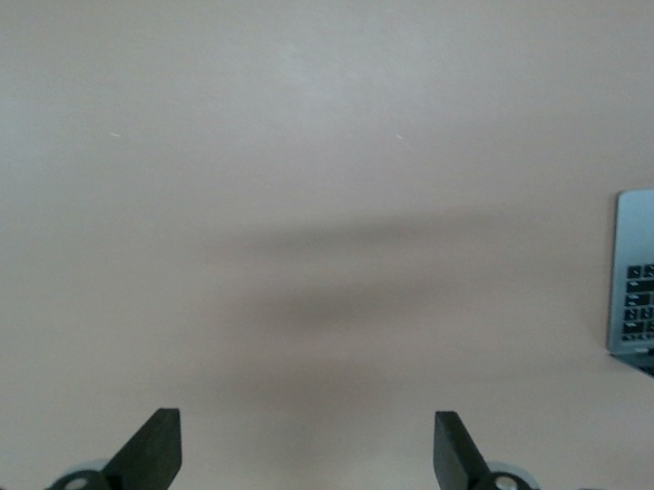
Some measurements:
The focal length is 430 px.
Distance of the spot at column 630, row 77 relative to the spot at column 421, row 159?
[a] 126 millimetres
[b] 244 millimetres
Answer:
b
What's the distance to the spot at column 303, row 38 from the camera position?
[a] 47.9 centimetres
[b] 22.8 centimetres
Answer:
a
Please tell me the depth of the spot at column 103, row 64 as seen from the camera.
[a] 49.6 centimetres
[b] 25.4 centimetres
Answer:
a
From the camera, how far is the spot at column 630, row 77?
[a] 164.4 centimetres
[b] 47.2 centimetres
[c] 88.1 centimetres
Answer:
b
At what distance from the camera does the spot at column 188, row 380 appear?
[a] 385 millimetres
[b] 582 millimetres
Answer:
b
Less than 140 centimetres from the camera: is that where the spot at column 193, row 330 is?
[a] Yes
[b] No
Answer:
a
